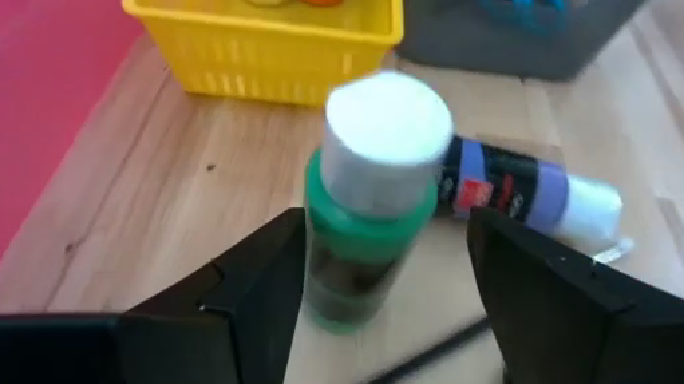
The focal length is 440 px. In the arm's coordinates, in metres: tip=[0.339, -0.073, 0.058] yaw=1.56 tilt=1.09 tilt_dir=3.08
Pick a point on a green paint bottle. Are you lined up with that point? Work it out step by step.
Green paint bottle: pixel (368, 209)
Going straight down, the gripper lands at: (394, 228)
Offset right in the picture: about -0.009 m
Offset up in the picture: about -0.005 m (measured parallel to the ground, though from here the point appears above the landing spot)
Picture right, in the arm's axes = (cos(yaw), sin(yaw)) = (cos(1.56), sin(1.56)) = (0.011, 1.000)
Picture up, in the arm's axes = (-sin(yaw), cos(yaw)) = (-1.000, 0.011)
Move = offset right * picture right + offset up * picture up = -0.009 * (0.011, 1.000) + (-0.005) * (-1.000, 0.011) = (0.005, -0.009) m
New position = tip + move = (0.339, -0.073) + (0.005, -0.009) = (0.344, -0.082) m
Length of the move = sqrt(0.005^2 + (-0.009)^2) = 0.010 m
Lined up (within 0.02 m)? 0.010 < 0.02, so yes
